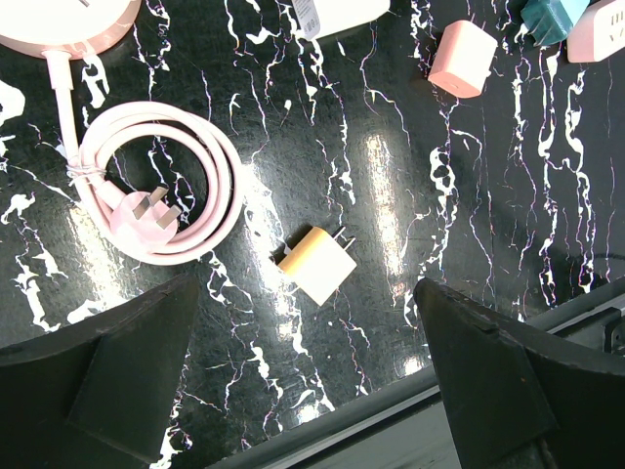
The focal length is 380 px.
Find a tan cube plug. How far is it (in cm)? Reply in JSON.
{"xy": [317, 264], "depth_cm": 27.4}
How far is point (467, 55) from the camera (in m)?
0.290
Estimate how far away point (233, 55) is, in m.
0.254
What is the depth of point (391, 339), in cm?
34.4
